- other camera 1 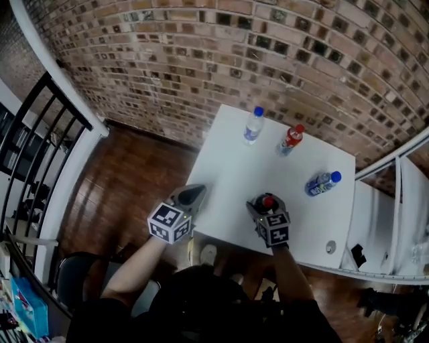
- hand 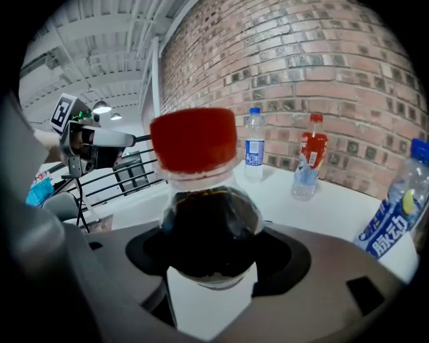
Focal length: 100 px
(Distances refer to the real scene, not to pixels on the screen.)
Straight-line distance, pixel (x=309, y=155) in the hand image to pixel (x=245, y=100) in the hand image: 42 centimeters.
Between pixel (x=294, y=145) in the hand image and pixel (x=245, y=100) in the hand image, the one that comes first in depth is pixel (x=294, y=145) in the hand image.
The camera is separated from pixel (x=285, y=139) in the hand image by 37 centimeters.
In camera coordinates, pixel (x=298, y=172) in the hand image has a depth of 22 centimeters.
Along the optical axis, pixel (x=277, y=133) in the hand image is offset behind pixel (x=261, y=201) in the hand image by 13 centimeters.
